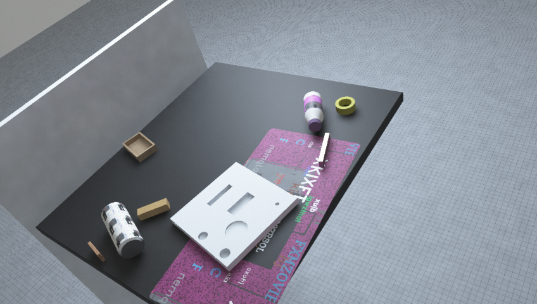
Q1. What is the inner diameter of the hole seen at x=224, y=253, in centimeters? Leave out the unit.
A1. 2

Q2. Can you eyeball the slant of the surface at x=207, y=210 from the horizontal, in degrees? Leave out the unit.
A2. 0

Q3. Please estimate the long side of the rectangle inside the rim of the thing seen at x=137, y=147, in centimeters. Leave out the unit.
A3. 8

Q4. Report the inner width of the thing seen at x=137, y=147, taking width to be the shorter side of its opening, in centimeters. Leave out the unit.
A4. 5

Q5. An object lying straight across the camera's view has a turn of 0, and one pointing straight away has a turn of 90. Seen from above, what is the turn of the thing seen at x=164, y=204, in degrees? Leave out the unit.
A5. 16

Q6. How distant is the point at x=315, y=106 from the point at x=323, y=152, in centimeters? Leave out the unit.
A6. 14

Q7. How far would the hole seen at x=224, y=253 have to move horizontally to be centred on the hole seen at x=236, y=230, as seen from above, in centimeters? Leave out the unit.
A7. 5

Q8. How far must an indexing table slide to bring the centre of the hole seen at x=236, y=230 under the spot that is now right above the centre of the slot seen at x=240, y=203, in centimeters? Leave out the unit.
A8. 7

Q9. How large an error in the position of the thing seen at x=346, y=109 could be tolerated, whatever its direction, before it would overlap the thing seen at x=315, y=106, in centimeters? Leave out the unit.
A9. 3

